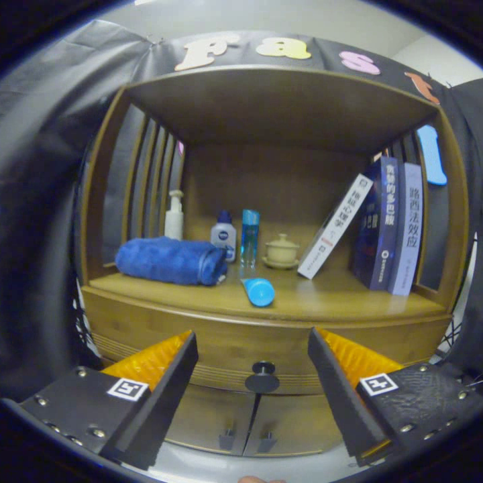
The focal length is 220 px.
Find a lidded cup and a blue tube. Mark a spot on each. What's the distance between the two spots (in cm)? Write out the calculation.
Lidded cup: at (282, 250), depth ≈ 48.0 cm
Blue tube: at (258, 291), depth ≈ 24.8 cm
Gap in the image plane ≈ 7.8 cm
Depth gap = 48.0 − 24.8 = 23.2 cm
Total distance = √(gap in the image plane² + depth gap²) = √(7.8² + 23.2²) = 24.5 cm
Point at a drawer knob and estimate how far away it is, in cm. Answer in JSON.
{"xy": [261, 379], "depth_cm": 19.2}
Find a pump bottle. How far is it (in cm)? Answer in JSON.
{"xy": [174, 215], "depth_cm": 49.9}
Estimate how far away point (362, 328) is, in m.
0.218
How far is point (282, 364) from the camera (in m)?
0.226
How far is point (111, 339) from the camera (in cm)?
24.4
